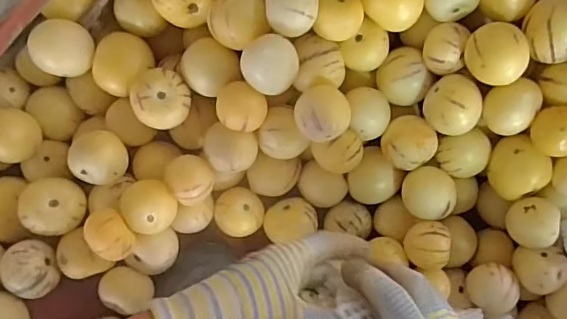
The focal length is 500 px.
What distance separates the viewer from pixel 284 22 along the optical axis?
40.6cm

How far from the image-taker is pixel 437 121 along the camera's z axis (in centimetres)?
44.5

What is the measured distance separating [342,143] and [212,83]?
0.13 meters

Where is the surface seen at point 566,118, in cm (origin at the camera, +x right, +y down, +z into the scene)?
(23.9, -3.5, 40.7)

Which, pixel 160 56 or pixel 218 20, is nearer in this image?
pixel 218 20

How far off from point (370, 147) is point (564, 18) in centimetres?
20.1

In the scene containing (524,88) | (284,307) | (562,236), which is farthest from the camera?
(562,236)

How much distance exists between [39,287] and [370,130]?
0.33m

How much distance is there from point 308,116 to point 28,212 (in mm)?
258

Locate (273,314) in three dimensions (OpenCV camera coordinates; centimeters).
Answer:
(-0.5, 9.0, 29.2)

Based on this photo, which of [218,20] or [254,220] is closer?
[218,20]

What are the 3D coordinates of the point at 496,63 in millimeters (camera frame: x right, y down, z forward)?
(177, -79, 406)

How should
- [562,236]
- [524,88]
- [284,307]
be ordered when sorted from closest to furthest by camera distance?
[284,307] → [524,88] → [562,236]

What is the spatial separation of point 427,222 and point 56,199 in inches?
13.37

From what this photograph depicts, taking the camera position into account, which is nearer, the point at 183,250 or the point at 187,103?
the point at 187,103

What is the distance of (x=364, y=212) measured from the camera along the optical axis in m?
0.50

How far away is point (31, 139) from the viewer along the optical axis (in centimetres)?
48.1

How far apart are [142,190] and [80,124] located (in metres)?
0.11

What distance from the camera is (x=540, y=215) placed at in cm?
44.3

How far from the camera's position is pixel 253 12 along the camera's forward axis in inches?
16.67

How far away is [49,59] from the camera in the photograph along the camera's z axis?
1.512ft

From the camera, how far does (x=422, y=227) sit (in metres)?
0.47

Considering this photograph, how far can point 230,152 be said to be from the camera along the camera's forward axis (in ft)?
1.49
